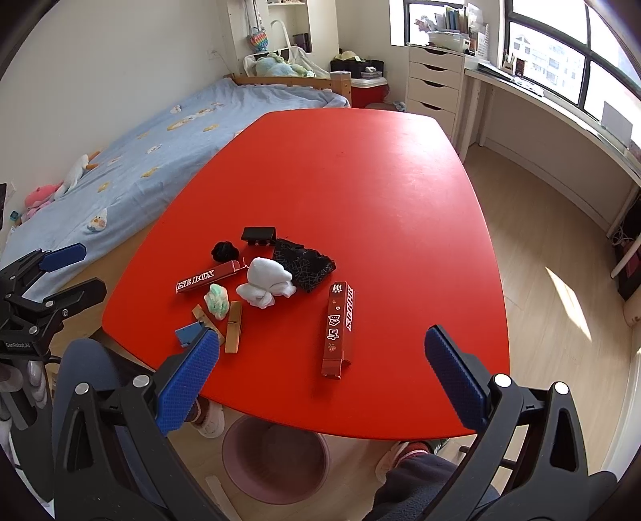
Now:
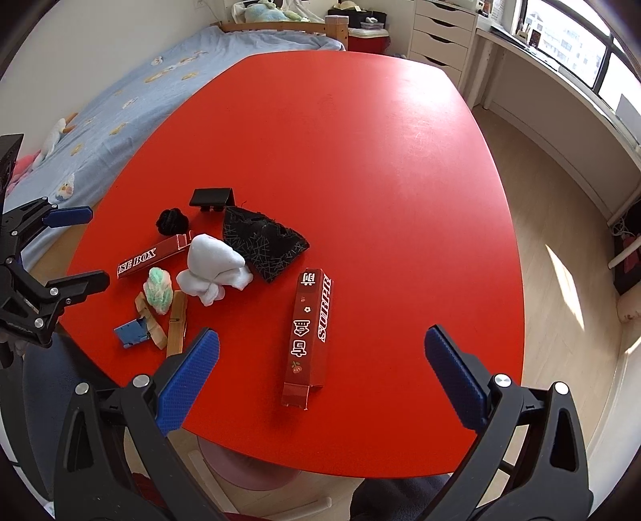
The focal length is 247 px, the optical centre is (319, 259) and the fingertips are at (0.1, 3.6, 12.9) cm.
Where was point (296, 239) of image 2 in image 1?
[328, 260]
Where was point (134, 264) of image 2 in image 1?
[193, 282]
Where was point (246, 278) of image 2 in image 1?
[292, 289]
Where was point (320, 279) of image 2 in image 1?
[345, 288]
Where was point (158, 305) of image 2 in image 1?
[218, 311]
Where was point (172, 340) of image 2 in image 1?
[230, 337]
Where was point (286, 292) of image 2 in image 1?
[320, 300]
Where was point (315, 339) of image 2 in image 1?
[344, 329]
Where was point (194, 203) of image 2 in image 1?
[244, 238]
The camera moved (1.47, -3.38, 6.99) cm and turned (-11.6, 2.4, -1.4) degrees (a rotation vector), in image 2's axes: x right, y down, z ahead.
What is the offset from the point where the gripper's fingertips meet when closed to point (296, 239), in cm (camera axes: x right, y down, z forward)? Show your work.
In image 1: (328, 260)
Lens distortion: small
Without the rotation = (328, 260) rotated by (11.6, -2.4, 1.4) degrees = (318, 209)
Shift in y = 209 - 239 = -30 px
Pixels from centre = 209 - 259 = -50 px
Depth = (focal length * move down - pixels from centre * move ahead) / shift = (247 * (-3.38) - (-50) * 6.99) / (-30) = (-834.86 - (-349.5)) / (-30) = -485.36 / (-30) = 16.2 cm
Right of the camera = (x - centre x) * depth / focal length = (296 - 319) * 16.2 / 247 = -1.5 cm
Down from the camera = (y - centre y) * depth / focal length = (239 - 259) * 16.2 / 247 = -1.3 cm
From the fingertips = (right, down, depth) - fingertips = (-1.5, -1.3, 16.2) - (0.1, 3.6, 12.9) = (-1.6, -4.9, 3.3) cm
Between the fingers? no
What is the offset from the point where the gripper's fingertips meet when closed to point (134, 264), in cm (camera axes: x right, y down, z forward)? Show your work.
In image 1: (193, 282)
Lens distortion: too large to triangulate
Depth by eye: about 17.9 cm
Right of the camera: about -17.0 cm
Down from the camera: about 0.4 cm
From the fingertips = (right, down, depth) - fingertips = (-17.0, 0.4, 17.9) - (0.1, 3.6, 12.9) = (-17.1, -3.2, 5.0) cm
Between the fingers? no
